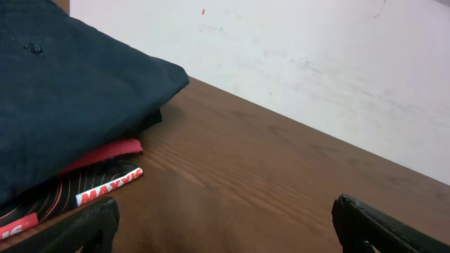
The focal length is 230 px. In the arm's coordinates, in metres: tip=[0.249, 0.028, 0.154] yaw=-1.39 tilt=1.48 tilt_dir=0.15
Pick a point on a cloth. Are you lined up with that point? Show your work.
Cloth: at (85, 86)
Spot straight below the gripper: below the picture
Error right in the picture ≈ -0.138 m
Error up in the picture ≈ 0.167 m
Picture right, in the arm's axes = (cos(yaw), sin(yaw)) = (cos(-1.39), sin(-1.39)) = (0.180, -0.984)
Picture up, in the arm's axes = (-sin(yaw), cos(yaw)) = (0.984, 0.180)
Move = error right × picture right + error up × picture up = -0.138 × (0.180, -0.984) + 0.167 × (0.984, 0.180) = (0.139, 0.166) m
New position = tip + move = (0.249, 0.028) + (0.139, 0.166) = (0.388, 0.194) m
Length of the move = √(0.139² + 0.166²) = 0.217 m
Lined up (within 0.02 m)? 0.217 ≥ 0.02, so no
